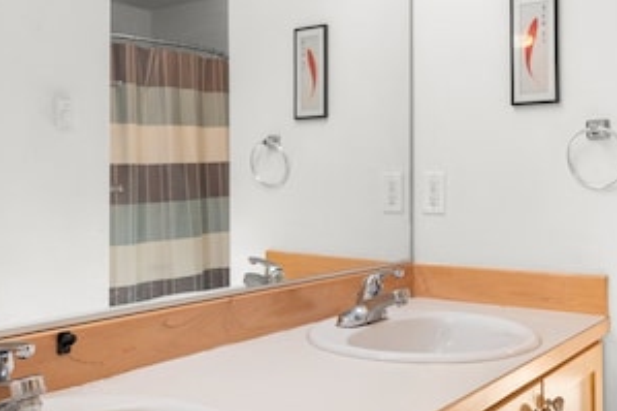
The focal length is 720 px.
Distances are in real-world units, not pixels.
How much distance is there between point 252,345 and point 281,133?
1.73ft

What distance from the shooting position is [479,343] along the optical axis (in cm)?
162

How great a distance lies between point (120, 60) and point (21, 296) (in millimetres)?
429

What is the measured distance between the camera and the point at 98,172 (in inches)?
50.0

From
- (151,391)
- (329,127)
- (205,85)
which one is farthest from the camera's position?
(329,127)

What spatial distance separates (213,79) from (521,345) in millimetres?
812

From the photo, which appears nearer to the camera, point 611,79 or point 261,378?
point 261,378

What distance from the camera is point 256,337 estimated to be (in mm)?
1506

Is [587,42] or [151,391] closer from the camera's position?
[151,391]

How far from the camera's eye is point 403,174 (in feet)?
6.45

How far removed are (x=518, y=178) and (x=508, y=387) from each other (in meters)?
0.72

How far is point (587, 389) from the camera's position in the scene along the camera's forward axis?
151 cm

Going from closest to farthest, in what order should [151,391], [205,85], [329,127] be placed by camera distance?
[151,391] < [205,85] < [329,127]

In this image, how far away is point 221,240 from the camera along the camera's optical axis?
151 centimetres

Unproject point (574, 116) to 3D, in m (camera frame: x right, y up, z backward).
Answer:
(0.63, 0.21, -1.67)

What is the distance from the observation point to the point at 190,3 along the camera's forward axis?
1.43 m

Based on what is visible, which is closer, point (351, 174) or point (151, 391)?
point (151, 391)

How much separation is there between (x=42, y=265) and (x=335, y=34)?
0.99m

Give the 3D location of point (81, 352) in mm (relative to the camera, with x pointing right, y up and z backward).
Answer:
(-355, -230, -1179)

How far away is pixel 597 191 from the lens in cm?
163

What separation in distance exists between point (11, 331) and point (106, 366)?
0.17 meters

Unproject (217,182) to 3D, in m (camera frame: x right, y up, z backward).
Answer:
(-0.18, 0.05, -1.52)

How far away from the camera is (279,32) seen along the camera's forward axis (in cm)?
171
